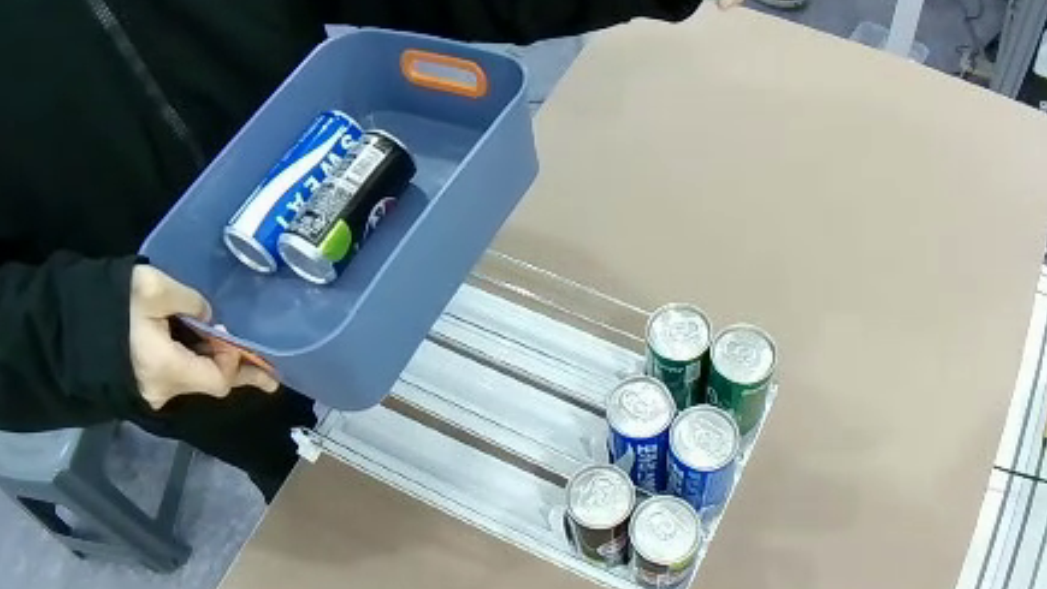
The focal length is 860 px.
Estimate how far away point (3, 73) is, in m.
0.490
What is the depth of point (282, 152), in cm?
64.4
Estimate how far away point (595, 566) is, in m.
0.712
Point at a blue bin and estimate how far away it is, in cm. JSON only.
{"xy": [338, 340], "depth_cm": 51.8}
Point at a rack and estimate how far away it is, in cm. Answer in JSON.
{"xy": [492, 417], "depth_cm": 79.6}
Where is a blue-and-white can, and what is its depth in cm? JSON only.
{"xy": [282, 193], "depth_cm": 60.5}
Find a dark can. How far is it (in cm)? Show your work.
Pixel: (347, 207)
Endpoints: (296, 273), (398, 142)
Span in the image = √((398 − 296)² + (273 − 142)²) = 166 px
Real span ≈ 12.1 cm
Distance = focal length × real span ÷ span in the image = 860 × 12.1 ÷ 166 = 62.7 cm
